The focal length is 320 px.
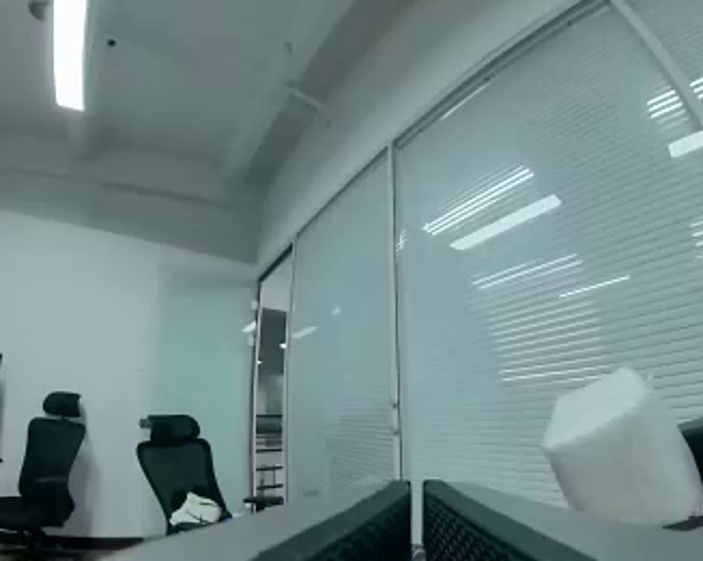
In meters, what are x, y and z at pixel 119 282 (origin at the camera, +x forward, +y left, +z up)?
(2.603, 2.001, 0.026)

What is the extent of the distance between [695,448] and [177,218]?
3.572m

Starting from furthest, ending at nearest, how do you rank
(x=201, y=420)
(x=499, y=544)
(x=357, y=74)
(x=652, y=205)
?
(x=201, y=420) > (x=357, y=74) > (x=652, y=205) > (x=499, y=544)

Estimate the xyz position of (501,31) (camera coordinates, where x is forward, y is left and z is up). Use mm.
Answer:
(1138, -587, 1097)

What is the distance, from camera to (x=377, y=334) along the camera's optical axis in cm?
132.5

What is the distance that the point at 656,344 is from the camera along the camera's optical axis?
0.498 metres

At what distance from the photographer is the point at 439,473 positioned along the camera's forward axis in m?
0.887

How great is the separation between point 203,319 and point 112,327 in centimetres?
76.7

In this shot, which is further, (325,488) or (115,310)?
(115,310)

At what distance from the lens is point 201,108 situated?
2.795m

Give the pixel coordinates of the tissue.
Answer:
[626, 448]

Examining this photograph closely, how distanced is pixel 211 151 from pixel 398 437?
3339 millimetres

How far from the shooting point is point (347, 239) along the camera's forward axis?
1.749 m

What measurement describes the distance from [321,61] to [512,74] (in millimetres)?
1903

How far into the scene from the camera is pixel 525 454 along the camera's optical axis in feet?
2.234

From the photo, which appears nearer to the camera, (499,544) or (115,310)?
(499,544)

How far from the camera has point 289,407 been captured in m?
1.935

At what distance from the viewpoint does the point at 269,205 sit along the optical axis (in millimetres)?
3388
